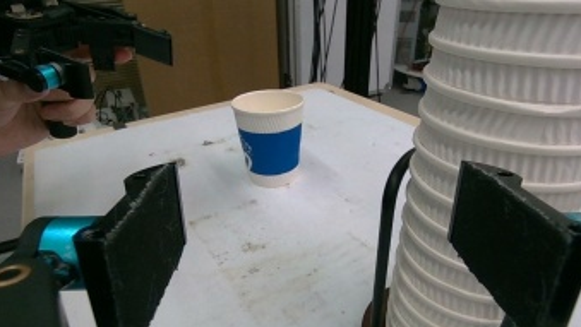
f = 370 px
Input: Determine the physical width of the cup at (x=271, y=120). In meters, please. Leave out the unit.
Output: 0.065
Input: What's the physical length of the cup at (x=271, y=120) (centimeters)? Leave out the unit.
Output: 11.6
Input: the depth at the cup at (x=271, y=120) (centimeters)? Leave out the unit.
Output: 37.8
